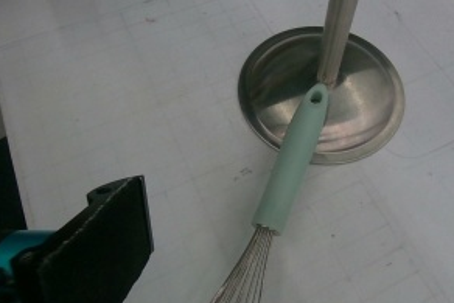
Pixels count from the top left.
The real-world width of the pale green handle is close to 22 millimeters.
